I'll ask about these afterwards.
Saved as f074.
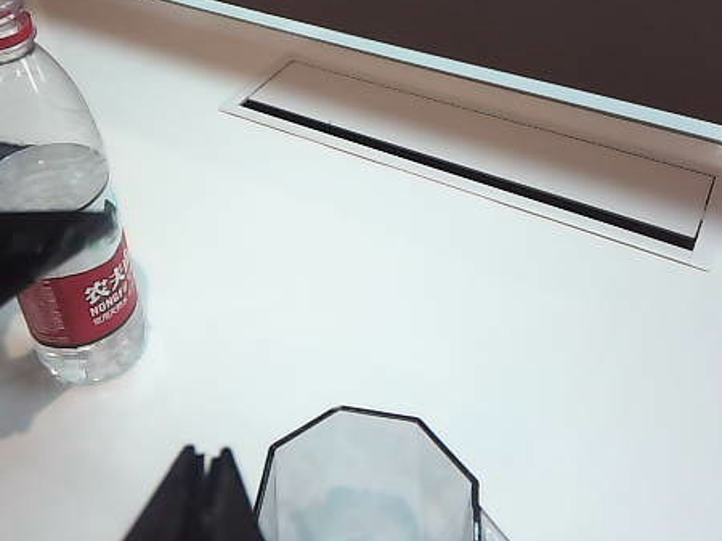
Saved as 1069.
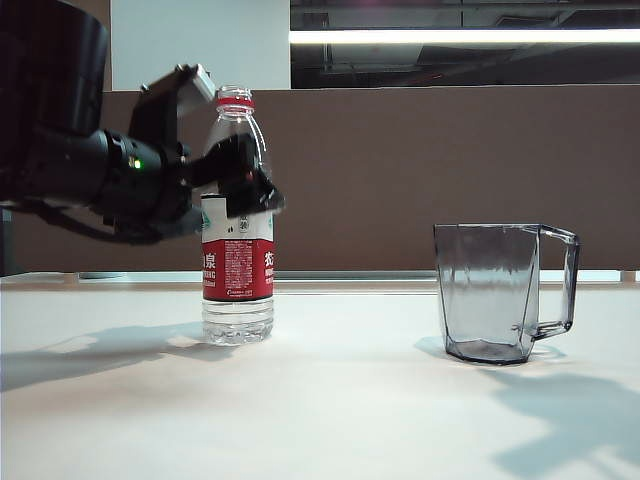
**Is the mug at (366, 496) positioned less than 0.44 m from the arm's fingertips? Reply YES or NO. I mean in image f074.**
YES

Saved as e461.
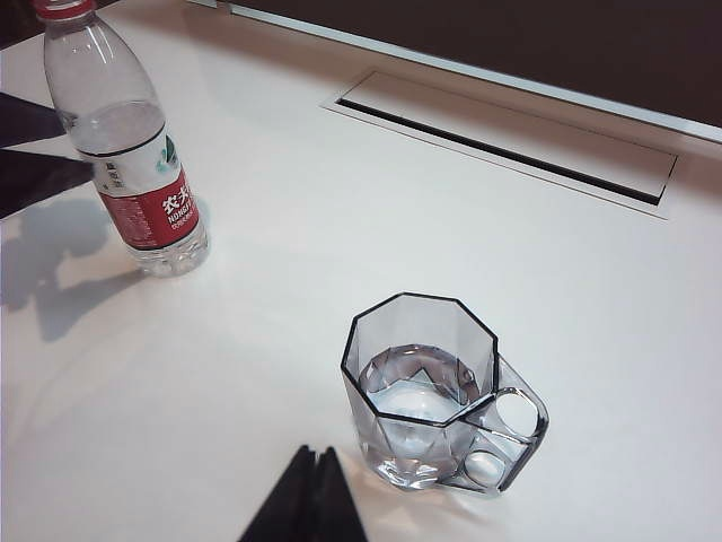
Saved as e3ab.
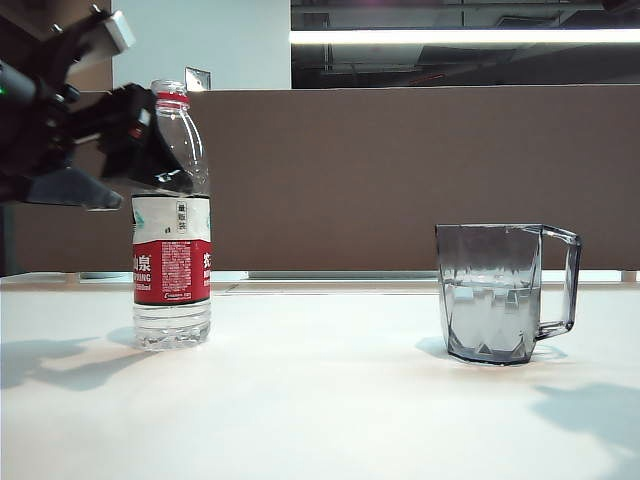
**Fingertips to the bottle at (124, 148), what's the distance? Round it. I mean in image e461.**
approximately 0.32 m

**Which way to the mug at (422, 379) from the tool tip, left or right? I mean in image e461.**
right

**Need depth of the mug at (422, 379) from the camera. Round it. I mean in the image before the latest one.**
approximately 0.34 m

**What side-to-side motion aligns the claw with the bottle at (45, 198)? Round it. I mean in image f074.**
0.10 m to the left

